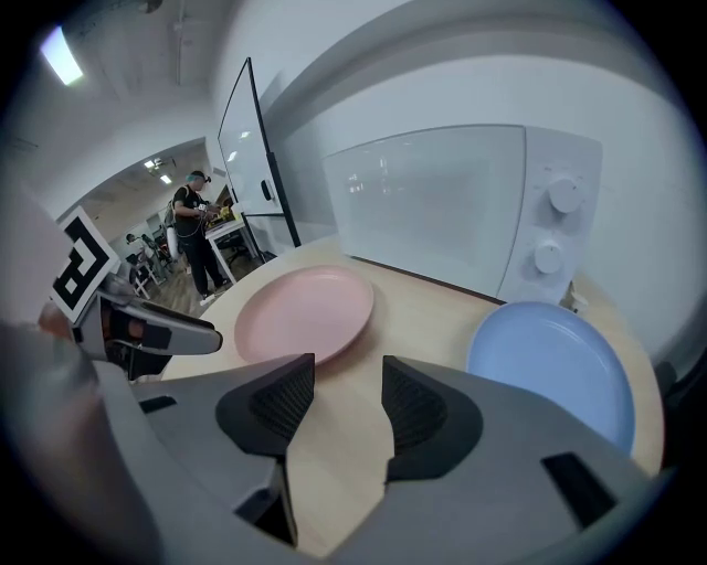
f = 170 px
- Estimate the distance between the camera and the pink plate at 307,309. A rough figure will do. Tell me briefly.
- Close to 30 centimetres.
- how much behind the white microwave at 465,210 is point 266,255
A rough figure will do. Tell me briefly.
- Estimated 248 centimetres.
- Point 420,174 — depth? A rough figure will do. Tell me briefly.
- Approximately 21 centimetres.
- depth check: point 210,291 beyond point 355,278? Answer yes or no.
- yes
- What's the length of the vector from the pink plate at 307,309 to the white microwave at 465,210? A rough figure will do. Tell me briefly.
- They're about 30 centimetres apart.
